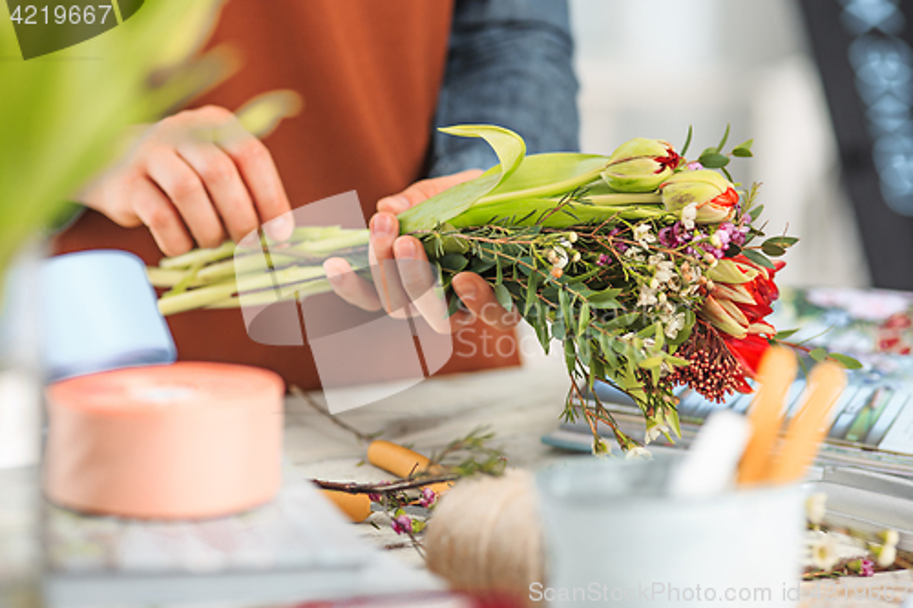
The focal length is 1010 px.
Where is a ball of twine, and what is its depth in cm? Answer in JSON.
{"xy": [488, 535], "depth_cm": 44.7}
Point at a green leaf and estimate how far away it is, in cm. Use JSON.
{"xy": [472, 187], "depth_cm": 62.0}
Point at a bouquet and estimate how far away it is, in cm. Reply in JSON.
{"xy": [577, 269], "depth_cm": 61.2}
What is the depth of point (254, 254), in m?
0.676
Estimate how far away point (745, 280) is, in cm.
55.2
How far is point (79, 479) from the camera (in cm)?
40.4
